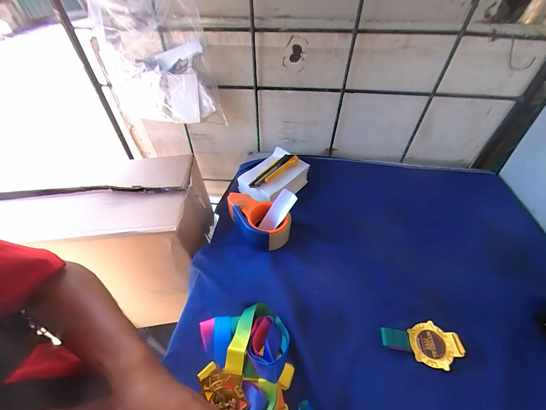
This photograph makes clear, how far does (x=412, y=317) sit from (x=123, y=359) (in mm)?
409

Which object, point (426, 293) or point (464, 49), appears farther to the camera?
point (464, 49)

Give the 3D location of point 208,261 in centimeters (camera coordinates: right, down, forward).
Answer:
(-12.6, 11.0, 48.1)

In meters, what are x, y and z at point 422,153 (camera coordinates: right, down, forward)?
(0.427, -0.147, 0.701)

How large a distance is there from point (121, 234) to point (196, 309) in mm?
198

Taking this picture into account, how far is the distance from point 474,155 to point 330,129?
1.322 ft

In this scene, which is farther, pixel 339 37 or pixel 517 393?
pixel 339 37

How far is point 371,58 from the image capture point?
54.7cm

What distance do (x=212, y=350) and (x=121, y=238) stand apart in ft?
0.879

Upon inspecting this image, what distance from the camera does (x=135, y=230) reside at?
17.87 inches

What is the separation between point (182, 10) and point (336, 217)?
20.75 inches

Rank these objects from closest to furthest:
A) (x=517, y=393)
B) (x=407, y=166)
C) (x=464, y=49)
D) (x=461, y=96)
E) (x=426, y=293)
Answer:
(x=517, y=393) < (x=426, y=293) < (x=464, y=49) < (x=461, y=96) < (x=407, y=166)

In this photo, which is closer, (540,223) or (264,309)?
(264,309)

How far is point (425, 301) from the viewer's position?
1.364 ft

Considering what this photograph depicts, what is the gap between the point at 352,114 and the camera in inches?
24.30

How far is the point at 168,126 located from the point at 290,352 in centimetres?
66.3

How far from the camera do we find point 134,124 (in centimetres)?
72.3

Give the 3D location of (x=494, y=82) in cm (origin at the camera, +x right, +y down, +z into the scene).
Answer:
(48.8, -26.8, 53.8)

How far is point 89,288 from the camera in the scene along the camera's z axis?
310 mm

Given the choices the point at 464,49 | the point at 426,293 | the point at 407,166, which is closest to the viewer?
the point at 426,293

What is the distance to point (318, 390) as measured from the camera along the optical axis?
1.119 ft

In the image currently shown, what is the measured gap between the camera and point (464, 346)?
0.356 meters

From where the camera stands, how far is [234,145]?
2.479 ft
